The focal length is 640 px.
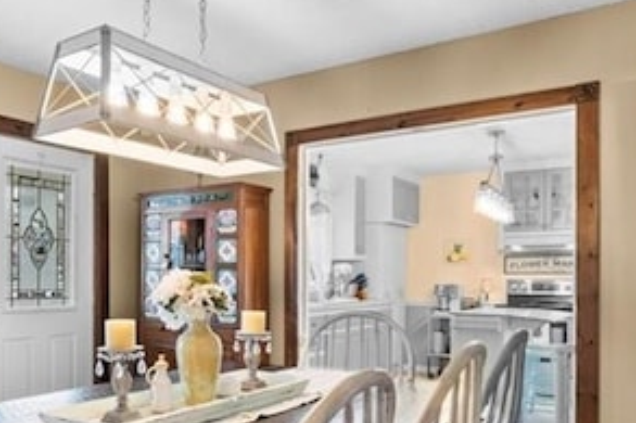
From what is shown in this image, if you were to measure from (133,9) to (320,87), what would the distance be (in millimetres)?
1355

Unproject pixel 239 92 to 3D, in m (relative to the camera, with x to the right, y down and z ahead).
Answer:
(-0.26, -0.38, 2.12)

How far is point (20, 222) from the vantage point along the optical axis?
3.64 metres

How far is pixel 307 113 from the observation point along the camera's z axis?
4.02 meters

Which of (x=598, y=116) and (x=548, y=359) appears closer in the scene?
(x=598, y=116)

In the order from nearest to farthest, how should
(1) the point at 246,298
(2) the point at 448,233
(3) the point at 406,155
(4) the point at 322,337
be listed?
(4) the point at 322,337 < (1) the point at 246,298 < (3) the point at 406,155 < (2) the point at 448,233

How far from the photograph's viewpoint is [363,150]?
6274 millimetres

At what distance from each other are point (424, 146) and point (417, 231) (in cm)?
199

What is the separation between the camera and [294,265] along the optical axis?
397cm

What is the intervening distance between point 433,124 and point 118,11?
5.72ft

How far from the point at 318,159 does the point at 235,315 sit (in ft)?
8.23

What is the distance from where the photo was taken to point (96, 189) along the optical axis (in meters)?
4.13

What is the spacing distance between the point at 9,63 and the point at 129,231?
54.5 inches

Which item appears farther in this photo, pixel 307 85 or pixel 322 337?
pixel 307 85

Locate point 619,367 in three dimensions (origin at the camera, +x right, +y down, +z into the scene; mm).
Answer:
(1304, 716, 3187)

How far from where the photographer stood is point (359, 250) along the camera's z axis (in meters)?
7.02

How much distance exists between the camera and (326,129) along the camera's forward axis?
3.95 m

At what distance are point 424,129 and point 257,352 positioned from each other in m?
1.98

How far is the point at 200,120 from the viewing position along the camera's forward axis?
203 centimetres

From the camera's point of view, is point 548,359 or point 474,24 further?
point 548,359

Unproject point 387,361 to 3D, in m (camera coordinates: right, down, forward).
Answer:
(0.36, 0.83, 3.62)

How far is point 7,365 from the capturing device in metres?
3.44

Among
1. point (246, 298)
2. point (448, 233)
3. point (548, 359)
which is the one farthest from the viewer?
point (448, 233)
